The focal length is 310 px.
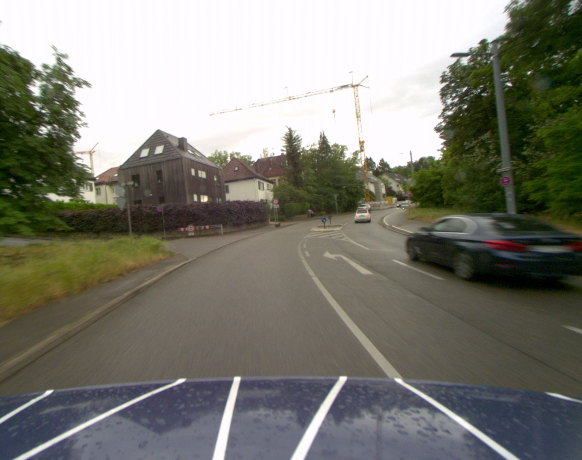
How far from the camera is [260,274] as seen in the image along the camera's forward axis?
8963mm

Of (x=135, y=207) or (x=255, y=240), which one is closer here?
(x=255, y=240)

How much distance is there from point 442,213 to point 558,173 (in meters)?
15.5

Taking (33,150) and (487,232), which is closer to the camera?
(487,232)

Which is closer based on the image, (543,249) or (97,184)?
(543,249)

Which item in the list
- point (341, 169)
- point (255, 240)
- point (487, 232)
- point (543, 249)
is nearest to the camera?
point (543, 249)

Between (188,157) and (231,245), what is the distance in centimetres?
1814

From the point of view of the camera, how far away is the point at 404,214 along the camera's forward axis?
1624 inches

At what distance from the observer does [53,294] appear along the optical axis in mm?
5527

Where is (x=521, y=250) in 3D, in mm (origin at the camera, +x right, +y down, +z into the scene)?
(3815, 343, 6096)

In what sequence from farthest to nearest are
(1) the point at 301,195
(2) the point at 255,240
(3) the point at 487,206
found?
(1) the point at 301,195 → (3) the point at 487,206 → (2) the point at 255,240

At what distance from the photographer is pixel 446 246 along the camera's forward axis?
845 centimetres

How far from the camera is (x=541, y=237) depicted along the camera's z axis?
20.6 feet

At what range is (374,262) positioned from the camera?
1089 centimetres

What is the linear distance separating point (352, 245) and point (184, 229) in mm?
13746

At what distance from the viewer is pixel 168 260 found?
1214 cm

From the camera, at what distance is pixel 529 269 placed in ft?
19.2

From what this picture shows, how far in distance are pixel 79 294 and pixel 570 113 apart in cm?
4854

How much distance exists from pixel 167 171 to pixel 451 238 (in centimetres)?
2901

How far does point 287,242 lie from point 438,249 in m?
9.82

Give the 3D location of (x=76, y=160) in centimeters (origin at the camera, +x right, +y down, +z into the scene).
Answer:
(-847, -273, 1105)

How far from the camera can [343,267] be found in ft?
32.6

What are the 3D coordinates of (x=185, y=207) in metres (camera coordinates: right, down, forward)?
(-8.97, -1.85, 25.25)
